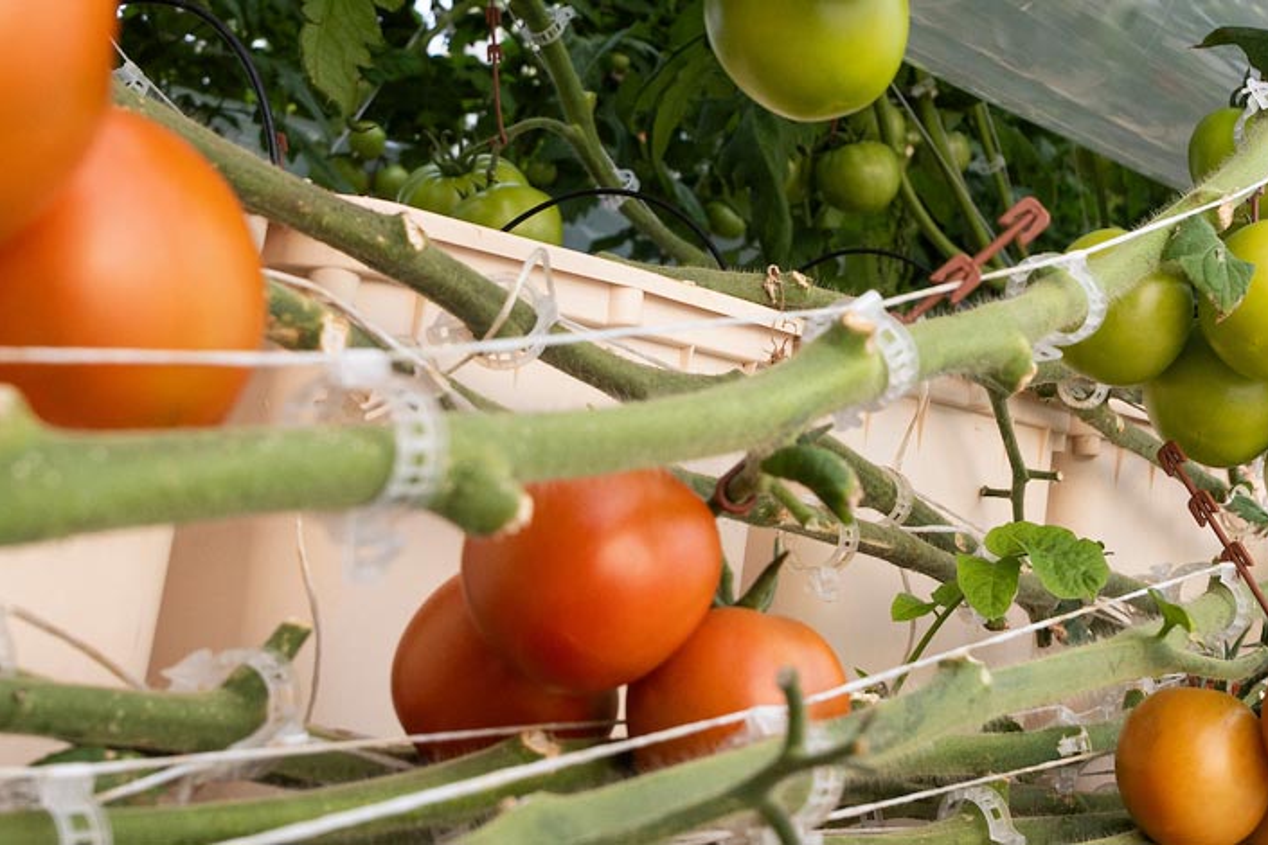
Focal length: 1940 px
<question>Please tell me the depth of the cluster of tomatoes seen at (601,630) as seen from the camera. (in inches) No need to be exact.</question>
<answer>19 inches</answer>
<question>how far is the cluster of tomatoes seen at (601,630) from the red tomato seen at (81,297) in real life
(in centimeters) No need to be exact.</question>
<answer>18 centimeters</answer>
